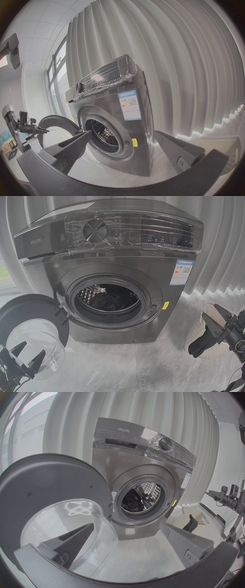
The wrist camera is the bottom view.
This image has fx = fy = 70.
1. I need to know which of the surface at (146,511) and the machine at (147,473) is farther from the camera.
the surface at (146,511)
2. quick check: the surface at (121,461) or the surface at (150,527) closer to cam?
the surface at (121,461)
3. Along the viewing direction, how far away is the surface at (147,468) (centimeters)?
29.4 cm
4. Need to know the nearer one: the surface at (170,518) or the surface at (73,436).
the surface at (73,436)
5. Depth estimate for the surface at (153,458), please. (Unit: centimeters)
26.8 cm
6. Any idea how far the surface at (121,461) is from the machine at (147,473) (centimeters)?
13.2 cm
